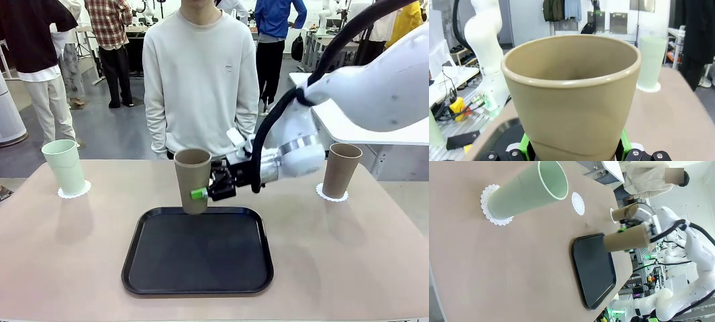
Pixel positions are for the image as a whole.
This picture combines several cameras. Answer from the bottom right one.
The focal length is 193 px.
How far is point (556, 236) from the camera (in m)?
0.570
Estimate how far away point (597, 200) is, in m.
0.941
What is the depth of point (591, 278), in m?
0.714
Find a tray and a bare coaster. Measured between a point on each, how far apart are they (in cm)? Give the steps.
Tray: pixel (594, 269), depth ≈ 75.3 cm
Bare coaster: pixel (578, 203), depth ≈ 74.8 cm
Offset across the image ≈ 26.8 cm
Depth offset = 75.3 − 74.8 = 0.5 cm
Distance = √(offset across the image² + depth offset²) = √(26.8² + 0.5²) = 26.8 cm
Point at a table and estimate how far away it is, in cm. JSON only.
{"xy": [498, 273], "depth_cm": 36.1}
